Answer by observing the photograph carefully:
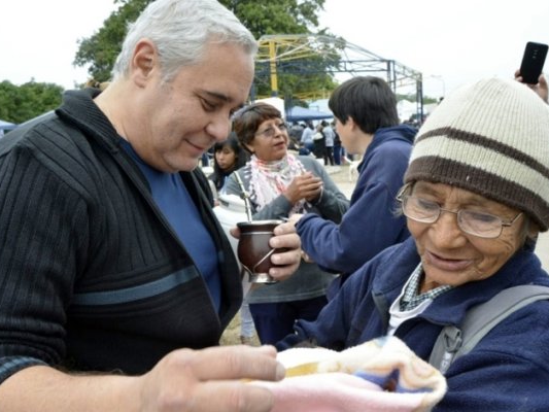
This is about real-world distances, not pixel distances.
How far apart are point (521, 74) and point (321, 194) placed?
1.31 metres

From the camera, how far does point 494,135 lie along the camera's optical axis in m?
1.25

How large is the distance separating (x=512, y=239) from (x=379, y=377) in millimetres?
630

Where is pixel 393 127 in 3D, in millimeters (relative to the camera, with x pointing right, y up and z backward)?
(667, 440, -2940)

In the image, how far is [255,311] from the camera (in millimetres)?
3522

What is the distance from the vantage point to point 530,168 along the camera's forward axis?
1.25 metres

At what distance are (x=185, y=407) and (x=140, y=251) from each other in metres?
0.67

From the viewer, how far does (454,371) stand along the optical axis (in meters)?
1.14

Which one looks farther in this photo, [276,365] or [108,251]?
[108,251]

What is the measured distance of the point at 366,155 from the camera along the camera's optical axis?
113 inches

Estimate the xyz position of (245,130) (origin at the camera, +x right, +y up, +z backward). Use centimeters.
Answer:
(-21, 54, -373)

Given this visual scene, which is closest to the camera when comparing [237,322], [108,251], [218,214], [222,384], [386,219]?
[222,384]

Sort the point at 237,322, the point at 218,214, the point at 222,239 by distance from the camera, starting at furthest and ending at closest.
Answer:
1. the point at 237,322
2. the point at 218,214
3. the point at 222,239

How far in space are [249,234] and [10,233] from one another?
90cm

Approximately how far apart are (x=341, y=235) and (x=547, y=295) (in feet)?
4.72

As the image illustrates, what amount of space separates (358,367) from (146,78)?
3.37 ft

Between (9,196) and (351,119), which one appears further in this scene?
(351,119)

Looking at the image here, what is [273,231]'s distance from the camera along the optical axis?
1.82 meters

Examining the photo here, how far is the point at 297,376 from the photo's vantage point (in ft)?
2.92

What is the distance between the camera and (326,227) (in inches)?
109

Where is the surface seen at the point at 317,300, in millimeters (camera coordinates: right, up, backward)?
(284, -619, -3450)

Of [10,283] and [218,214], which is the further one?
[218,214]

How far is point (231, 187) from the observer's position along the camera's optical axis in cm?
366
